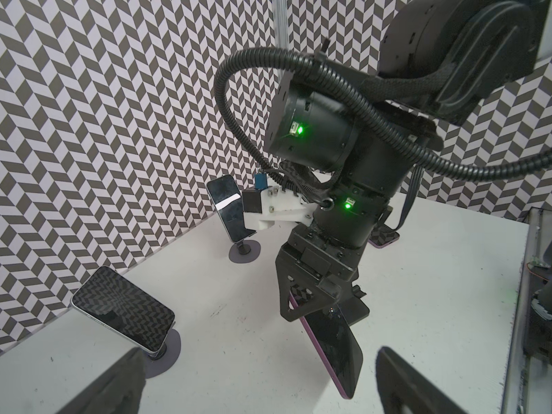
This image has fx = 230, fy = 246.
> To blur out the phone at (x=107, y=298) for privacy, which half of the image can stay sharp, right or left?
right
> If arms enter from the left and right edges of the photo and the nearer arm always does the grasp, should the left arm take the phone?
yes
